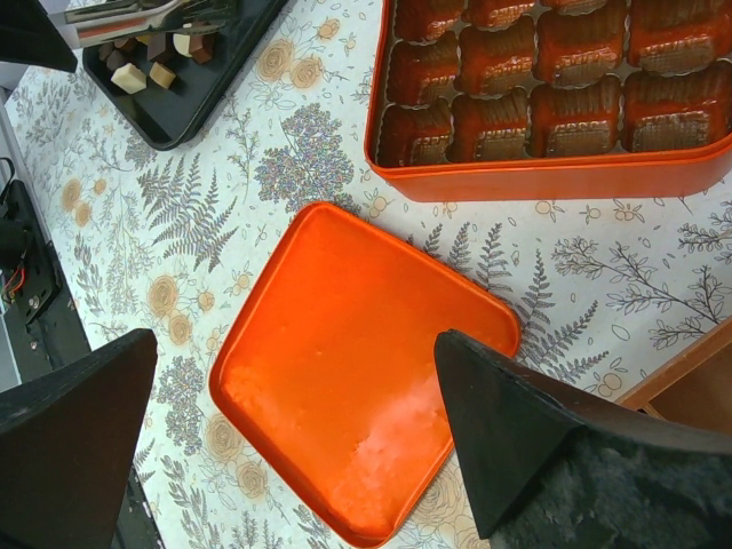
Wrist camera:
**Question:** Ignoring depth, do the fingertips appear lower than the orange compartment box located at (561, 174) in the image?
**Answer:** yes

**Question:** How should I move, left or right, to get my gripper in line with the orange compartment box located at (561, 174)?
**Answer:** right

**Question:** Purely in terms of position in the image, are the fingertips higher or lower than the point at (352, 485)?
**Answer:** higher

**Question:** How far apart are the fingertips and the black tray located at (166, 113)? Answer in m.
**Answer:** 0.426 m

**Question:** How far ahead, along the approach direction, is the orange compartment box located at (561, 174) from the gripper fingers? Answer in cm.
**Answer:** 12.3 cm

